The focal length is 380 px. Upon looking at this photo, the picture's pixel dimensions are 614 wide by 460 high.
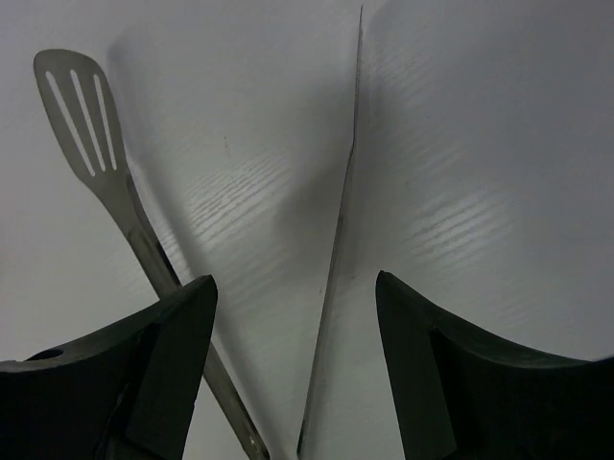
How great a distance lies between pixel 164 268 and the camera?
20.7 cm

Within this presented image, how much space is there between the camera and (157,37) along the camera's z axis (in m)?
0.176

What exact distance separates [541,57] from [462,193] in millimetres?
64

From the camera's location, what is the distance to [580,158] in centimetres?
16.8

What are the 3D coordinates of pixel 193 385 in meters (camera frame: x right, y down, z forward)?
(-0.036, 0.048, 0.119)

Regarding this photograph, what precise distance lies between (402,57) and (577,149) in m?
0.088

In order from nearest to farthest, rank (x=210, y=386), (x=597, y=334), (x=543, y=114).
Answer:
(x=543, y=114), (x=597, y=334), (x=210, y=386)

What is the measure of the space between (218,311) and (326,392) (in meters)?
0.078

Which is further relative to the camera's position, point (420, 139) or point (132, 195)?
point (132, 195)

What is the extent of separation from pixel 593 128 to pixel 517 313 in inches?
3.68

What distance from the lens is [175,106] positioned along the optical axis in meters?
0.184

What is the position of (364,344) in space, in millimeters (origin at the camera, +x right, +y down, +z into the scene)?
(30, 61, 208)

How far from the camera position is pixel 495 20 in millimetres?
158

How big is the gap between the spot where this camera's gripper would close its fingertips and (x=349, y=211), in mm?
55

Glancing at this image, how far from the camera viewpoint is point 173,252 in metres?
0.206

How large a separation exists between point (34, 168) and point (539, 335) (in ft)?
0.924

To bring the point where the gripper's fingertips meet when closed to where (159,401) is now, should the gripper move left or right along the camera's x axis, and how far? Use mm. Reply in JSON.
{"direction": "left", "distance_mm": 32}

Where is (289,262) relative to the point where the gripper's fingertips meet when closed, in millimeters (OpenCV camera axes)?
(-5, -4, 50)

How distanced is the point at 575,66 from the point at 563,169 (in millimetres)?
43

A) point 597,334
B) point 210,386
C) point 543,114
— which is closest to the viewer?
point 543,114

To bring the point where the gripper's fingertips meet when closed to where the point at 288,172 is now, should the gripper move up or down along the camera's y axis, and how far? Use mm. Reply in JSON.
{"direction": "up", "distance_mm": 49}

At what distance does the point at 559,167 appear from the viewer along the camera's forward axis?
0.171m

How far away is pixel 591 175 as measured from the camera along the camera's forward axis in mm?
170

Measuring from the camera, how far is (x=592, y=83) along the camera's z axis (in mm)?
160

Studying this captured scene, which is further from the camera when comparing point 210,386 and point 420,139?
point 210,386

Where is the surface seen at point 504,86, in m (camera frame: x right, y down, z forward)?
(0.085, -0.064, 0.164)

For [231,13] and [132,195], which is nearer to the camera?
[231,13]
